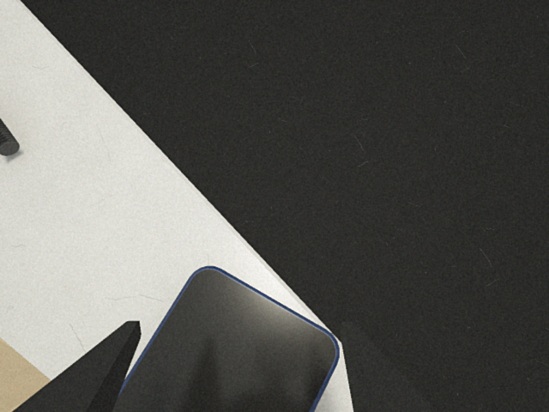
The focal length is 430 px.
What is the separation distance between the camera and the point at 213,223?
20.4 cm

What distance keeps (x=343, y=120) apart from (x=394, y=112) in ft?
0.374

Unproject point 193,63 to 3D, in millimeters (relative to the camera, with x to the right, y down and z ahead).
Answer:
(-187, -330, 997)

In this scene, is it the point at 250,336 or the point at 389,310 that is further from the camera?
the point at 389,310

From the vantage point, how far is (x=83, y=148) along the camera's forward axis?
0.217 meters

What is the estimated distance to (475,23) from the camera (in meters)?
1.025

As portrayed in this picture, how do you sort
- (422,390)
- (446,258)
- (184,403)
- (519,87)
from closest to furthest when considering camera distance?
(184,403) < (422,390) < (446,258) < (519,87)

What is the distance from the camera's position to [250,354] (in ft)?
0.581

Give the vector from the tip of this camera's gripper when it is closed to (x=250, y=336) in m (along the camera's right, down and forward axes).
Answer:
(-0.001, 0.021, 0.062)

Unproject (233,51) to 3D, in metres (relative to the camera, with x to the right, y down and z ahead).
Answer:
(-0.095, -0.359, 1.006)

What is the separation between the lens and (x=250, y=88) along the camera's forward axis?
0.974 meters

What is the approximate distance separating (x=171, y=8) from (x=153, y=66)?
0.556ft

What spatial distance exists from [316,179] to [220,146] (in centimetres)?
22.1

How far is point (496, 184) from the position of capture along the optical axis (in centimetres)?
89.5

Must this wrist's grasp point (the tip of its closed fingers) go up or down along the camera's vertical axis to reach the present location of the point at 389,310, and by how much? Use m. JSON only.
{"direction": "down", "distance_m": 0.164}

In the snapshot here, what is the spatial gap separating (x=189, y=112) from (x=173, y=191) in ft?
2.576

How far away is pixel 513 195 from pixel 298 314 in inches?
33.69

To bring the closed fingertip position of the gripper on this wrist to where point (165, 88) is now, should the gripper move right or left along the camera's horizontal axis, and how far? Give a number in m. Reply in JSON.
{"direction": "left", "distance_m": 0.236}

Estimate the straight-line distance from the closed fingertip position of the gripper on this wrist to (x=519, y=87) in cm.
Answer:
106.1

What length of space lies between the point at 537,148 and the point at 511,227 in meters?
0.196

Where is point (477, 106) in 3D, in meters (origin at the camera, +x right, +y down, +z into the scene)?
(0.449, -0.221, 0.954)

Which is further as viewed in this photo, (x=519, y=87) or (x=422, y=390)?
(x=519, y=87)

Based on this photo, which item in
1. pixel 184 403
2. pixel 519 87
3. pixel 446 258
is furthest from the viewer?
pixel 519 87

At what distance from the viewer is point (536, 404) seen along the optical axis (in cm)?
76.3

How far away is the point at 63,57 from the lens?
23.4 cm

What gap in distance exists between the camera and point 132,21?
3.401ft
